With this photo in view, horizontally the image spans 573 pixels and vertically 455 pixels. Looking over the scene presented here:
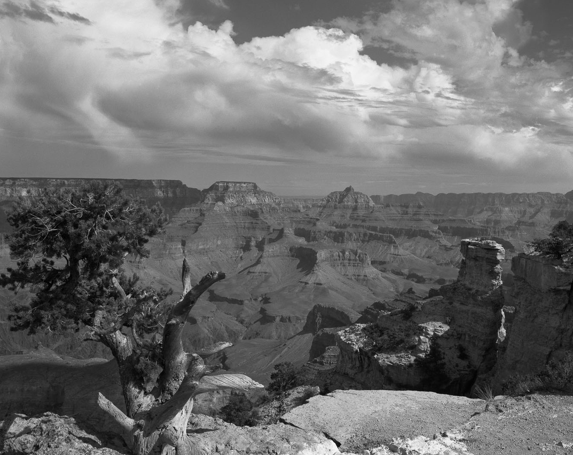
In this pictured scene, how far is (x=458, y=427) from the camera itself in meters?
11.5

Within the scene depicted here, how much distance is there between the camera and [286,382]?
86.0 ft

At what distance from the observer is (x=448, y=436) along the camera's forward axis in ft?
35.5

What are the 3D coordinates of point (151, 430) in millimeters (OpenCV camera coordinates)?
(-2904, 4392, 9384)

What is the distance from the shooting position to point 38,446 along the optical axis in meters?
9.66

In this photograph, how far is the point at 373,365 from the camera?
24.4 metres

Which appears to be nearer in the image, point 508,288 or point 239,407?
point 239,407

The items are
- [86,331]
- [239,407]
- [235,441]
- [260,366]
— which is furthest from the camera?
[260,366]

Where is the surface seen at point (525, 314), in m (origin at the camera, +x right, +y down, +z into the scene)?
(11.56, 4.23, 20.57)

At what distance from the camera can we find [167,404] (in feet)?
31.2

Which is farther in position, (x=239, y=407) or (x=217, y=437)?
(x=239, y=407)

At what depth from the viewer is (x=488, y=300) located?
24.0 meters

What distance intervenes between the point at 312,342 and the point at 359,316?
25213 mm

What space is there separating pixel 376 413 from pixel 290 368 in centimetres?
1747

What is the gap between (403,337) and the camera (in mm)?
24812

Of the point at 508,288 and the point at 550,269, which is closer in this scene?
the point at 550,269

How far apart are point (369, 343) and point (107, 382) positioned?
1493 cm

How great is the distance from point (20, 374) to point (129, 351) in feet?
51.6

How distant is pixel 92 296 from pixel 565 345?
812 inches

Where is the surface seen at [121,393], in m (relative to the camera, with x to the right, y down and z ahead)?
(-8.49, 8.61, 22.52)

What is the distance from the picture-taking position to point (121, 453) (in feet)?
30.7

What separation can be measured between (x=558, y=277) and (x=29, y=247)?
22.0 metres

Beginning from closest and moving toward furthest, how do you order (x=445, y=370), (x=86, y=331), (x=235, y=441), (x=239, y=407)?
(x=235, y=441) < (x=86, y=331) < (x=239, y=407) < (x=445, y=370)
